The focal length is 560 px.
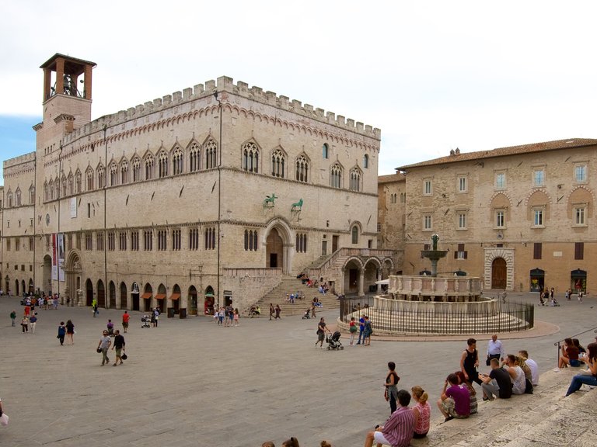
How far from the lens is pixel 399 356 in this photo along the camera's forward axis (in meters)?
20.5

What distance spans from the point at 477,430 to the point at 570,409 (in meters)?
2.10

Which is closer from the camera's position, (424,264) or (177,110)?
(177,110)

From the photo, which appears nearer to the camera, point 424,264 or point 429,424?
point 429,424

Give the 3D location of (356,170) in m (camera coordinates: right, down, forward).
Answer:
(5.64, -5.18, 54.95)

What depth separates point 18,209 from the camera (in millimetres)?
71639

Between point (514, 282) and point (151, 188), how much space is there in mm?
32997

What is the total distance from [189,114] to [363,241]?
21.1 meters

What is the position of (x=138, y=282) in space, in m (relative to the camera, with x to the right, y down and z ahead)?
(-14.00, 5.14, 49.45)

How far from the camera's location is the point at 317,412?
13.3 m

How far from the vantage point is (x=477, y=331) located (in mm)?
25980

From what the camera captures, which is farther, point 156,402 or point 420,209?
point 420,209

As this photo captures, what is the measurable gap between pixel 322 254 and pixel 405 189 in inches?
704

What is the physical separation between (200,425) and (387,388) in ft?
14.1

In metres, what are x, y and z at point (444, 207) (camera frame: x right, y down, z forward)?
(14.35, -1.57, 55.61)

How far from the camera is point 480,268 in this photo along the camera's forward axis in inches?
2080

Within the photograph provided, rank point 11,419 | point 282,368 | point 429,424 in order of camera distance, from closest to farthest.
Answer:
point 429,424
point 11,419
point 282,368

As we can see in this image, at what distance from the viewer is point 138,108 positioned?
5020 cm

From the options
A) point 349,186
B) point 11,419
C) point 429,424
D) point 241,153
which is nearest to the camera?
point 429,424

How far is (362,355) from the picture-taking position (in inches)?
840

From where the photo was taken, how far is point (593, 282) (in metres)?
46.1

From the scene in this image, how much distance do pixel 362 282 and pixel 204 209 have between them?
1605 cm

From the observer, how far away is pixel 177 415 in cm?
1337
